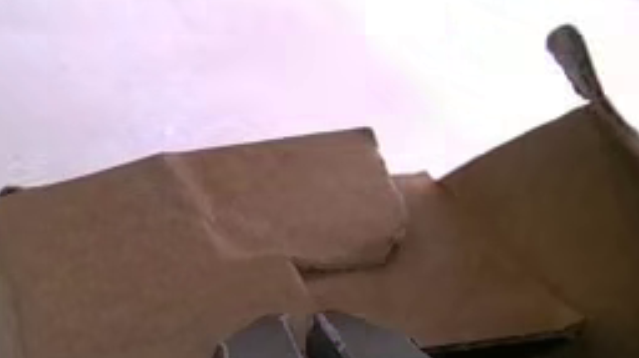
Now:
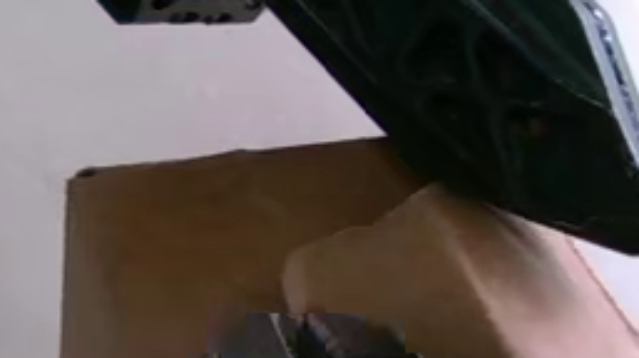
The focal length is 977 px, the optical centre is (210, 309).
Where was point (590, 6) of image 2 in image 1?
moved
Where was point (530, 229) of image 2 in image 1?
moved
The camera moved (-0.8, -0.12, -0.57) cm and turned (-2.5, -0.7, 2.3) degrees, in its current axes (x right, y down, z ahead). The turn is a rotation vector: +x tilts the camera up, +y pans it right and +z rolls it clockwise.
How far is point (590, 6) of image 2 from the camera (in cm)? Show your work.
Same point in image 1: it moved, so can't triangulate
Depth by eye ≈ 11.7 cm
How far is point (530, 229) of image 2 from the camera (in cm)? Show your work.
Same point in image 1: it moved, so can't triangulate
Depth by eye ≈ 12.6 cm
